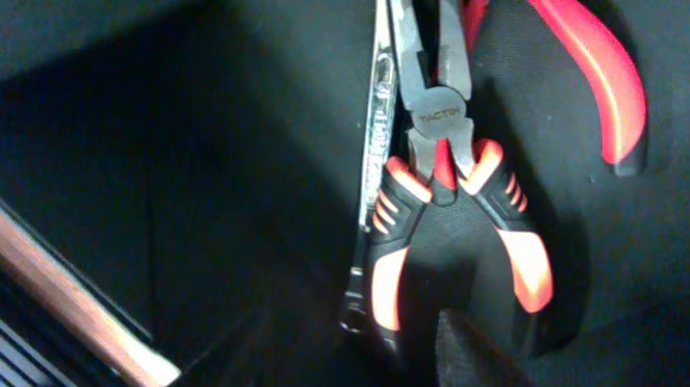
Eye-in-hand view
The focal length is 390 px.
what is distance of the spot at (659, 139) to the camera
Answer in a sentence.
The spot at (659, 139) sits 5 in from the camera.
Checking: how far is the spot at (477, 135) from my camera right now? Answer in a sentence.
The camera sees the spot at (477, 135) at a depth of 5 in.
Estimate the camera's range to the spot at (431, 100). Answer in a sentence.
The estimated depth of the spot at (431, 100) from the camera is 4 in.
Measure how far the spot at (506, 73) and the spot at (53, 217) are from each other. Answer in a sentence.
As the crow flies, the spot at (506, 73) to the spot at (53, 217) is 6 in.
How far away does the spot at (171, 91) sit from the point where this was shot? Answer in a sentence.
The range from the camera to the spot at (171, 91) is 6 in.
Camera distance of the spot at (287, 141)? Answer in a sentence.
The depth of the spot at (287, 141) is 6 in.
